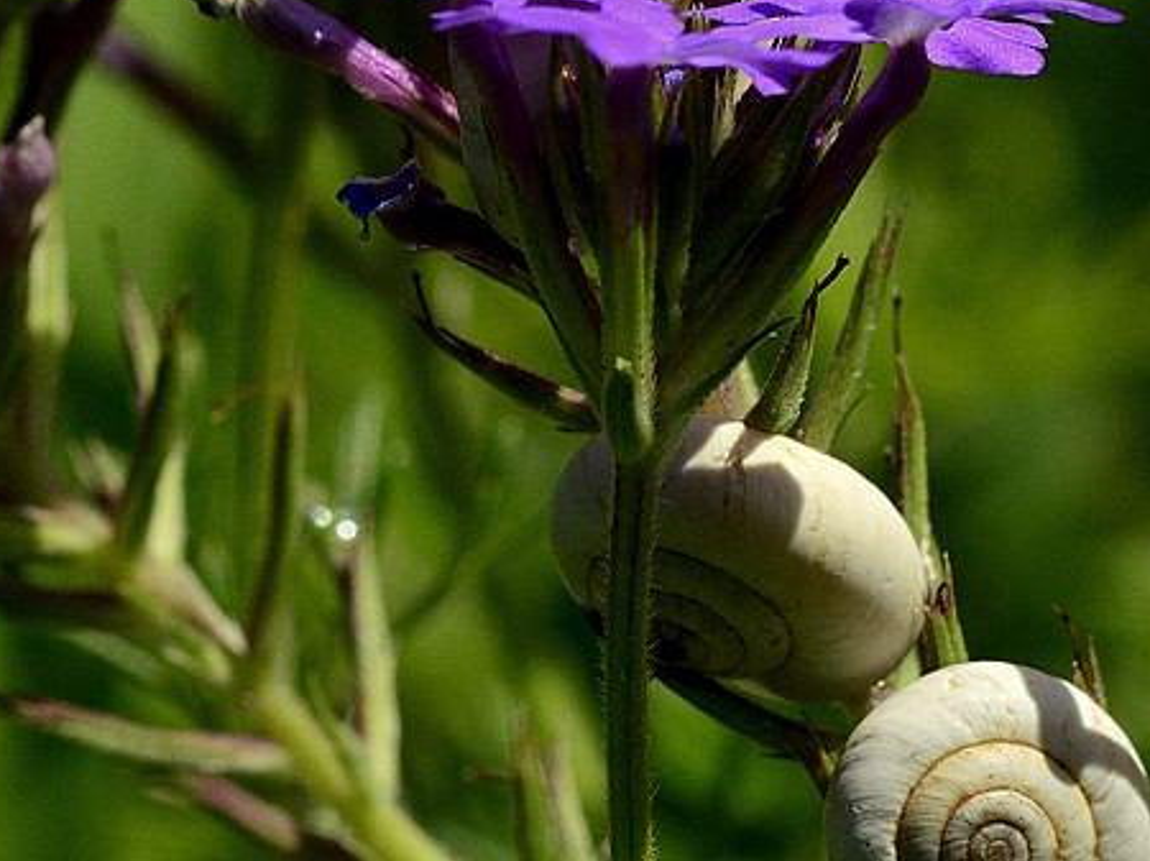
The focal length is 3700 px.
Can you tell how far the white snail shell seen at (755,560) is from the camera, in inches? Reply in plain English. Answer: The white snail shell seen at (755,560) appears at a camera distance of 5.7 inches.
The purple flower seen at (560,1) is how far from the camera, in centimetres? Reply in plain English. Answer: Along the camera's viewing axis, the purple flower seen at (560,1) is 14.1 centimetres out.
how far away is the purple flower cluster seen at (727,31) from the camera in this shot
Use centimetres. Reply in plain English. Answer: The estimated depth of the purple flower cluster seen at (727,31) from the camera is 13.8 centimetres.
